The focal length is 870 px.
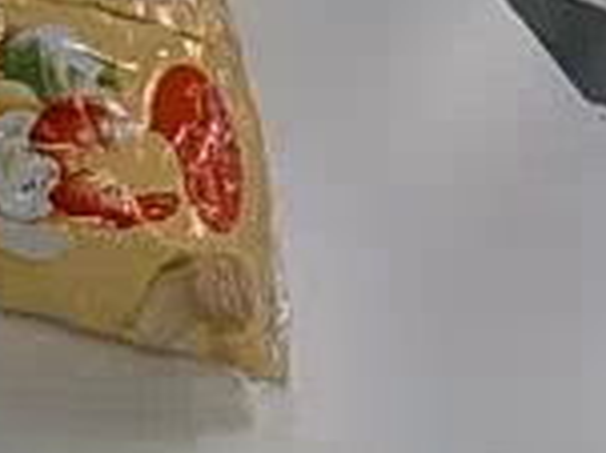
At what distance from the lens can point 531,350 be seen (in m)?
0.344

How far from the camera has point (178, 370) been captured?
23.8cm

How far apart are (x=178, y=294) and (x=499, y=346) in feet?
0.520

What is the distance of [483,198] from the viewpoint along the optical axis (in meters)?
0.404

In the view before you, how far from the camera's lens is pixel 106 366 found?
22.4 centimetres

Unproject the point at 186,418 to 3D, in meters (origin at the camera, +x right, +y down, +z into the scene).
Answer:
(-0.031, 0.050, 0.230)

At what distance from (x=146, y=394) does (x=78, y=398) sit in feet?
0.065

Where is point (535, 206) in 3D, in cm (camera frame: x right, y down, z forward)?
(10.0, -1.0, 42.7)

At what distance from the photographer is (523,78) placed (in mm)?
532

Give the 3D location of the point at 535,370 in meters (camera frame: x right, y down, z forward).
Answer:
(0.077, 0.049, 0.336)

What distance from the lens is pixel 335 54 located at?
42.7cm

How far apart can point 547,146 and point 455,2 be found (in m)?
0.134

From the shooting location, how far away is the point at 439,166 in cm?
40.5

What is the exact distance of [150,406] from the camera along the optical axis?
22.5 cm

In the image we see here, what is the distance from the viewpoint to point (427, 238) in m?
0.357
